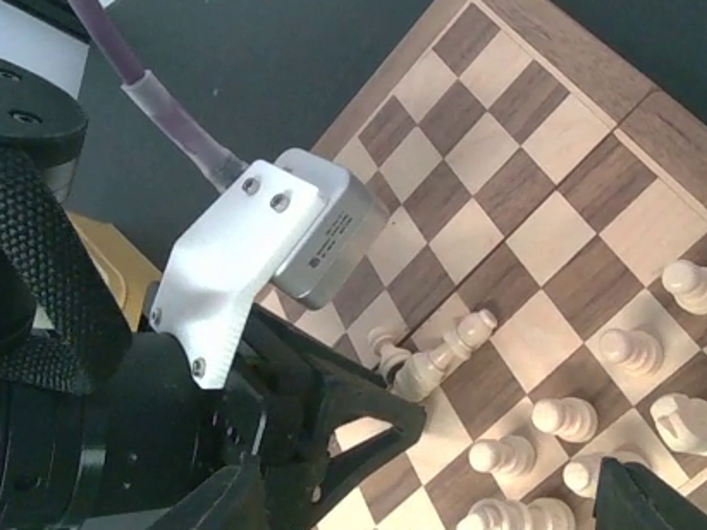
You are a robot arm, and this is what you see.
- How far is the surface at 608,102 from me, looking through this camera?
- roughly 264 mm
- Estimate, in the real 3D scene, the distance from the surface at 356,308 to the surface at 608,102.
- roughly 150 mm
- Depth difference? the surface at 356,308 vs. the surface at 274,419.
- roughly 140 mm
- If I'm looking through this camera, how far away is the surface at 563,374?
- roughly 248 mm
